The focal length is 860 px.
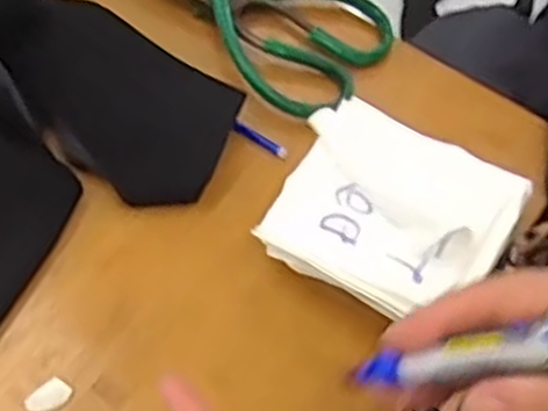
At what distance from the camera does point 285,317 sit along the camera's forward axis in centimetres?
44.5

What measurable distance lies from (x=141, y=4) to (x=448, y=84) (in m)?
0.204

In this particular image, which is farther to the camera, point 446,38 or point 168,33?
point 446,38

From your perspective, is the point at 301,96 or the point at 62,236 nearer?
the point at 62,236

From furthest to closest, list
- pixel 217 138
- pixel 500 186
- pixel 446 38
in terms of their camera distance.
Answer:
pixel 446 38 > pixel 217 138 > pixel 500 186

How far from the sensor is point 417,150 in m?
0.462

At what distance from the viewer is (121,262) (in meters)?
0.467

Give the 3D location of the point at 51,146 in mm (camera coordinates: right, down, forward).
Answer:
(-125, -33, 488)

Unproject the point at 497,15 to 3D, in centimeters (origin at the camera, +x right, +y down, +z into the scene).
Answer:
(19.2, -16.3, 75.6)

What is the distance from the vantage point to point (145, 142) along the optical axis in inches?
19.29

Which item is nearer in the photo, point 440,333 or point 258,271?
point 440,333

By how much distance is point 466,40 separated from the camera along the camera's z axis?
2.392 ft

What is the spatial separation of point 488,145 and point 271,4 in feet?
0.538

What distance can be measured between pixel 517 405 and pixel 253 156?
0.259 metres

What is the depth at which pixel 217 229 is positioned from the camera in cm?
47.6

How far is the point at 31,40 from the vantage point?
48.8 cm

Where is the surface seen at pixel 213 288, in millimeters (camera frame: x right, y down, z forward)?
(-32, 44, 458)

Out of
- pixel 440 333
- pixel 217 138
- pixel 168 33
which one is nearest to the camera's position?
pixel 440 333

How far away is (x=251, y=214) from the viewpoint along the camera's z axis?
0.481m

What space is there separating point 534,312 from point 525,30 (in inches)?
17.33

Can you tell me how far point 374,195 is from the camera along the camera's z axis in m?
0.443

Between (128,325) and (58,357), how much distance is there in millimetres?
39

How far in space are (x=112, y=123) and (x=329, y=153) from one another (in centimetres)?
12.8
